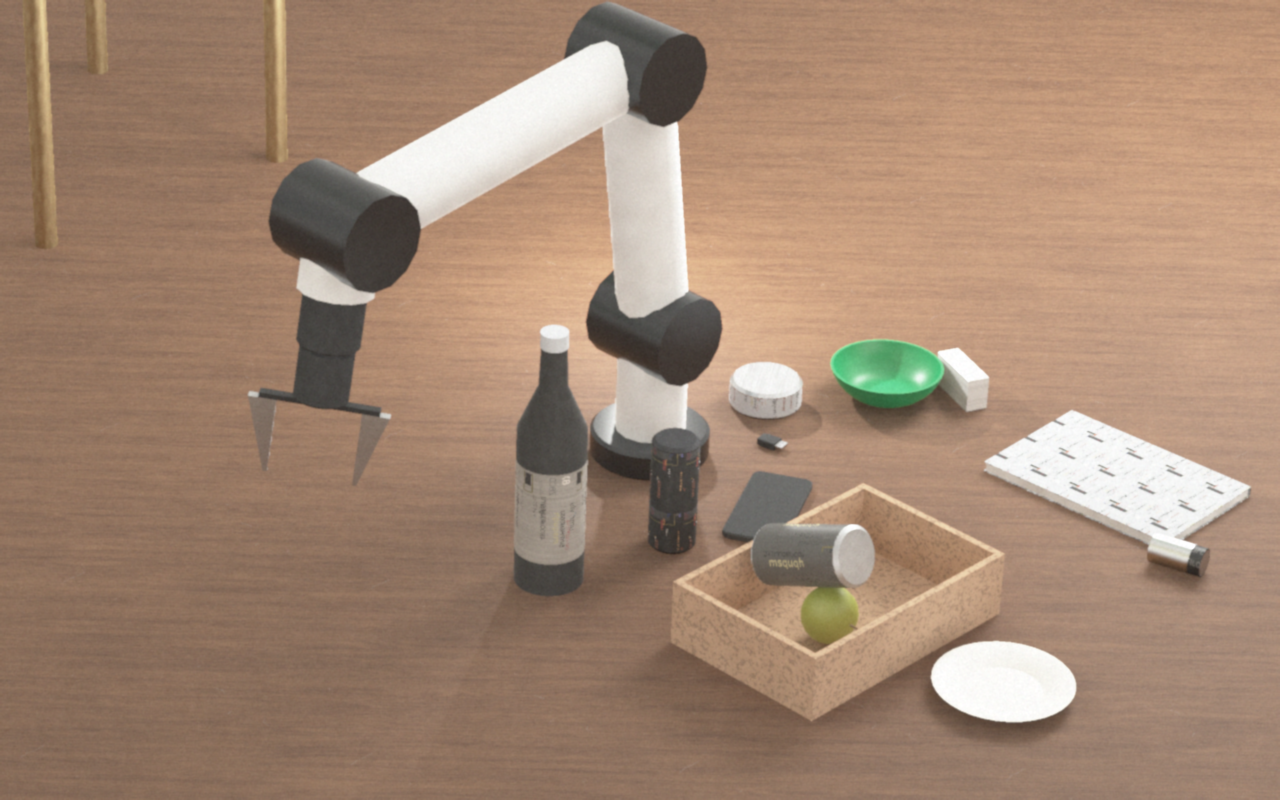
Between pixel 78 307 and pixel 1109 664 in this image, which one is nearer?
pixel 1109 664

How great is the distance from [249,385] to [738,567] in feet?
2.41

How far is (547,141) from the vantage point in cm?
379.9

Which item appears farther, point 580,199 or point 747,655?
point 580,199

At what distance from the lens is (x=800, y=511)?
13.395 feet

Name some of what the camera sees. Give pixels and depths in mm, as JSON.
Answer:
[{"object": "plug", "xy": [771, 442], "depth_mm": 4201}, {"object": "can", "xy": [812, 555], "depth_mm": 3789}]

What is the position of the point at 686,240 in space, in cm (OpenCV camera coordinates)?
(5.9, -20.4, 466.8)

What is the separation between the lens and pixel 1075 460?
13.724 ft

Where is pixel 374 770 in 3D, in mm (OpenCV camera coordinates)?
(-263, 367, 3620)

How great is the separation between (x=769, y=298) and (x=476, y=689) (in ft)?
3.11

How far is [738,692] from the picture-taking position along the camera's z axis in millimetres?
3764

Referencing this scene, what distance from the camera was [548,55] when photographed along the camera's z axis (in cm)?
516.4

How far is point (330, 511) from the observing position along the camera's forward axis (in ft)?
13.29

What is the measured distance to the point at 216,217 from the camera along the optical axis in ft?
15.36

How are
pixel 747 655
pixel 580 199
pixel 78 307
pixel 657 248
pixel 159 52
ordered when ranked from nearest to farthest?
1. pixel 747 655
2. pixel 657 248
3. pixel 78 307
4. pixel 580 199
5. pixel 159 52

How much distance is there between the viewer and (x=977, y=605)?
3.88 meters

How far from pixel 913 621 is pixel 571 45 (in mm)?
716

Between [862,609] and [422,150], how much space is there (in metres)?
0.69
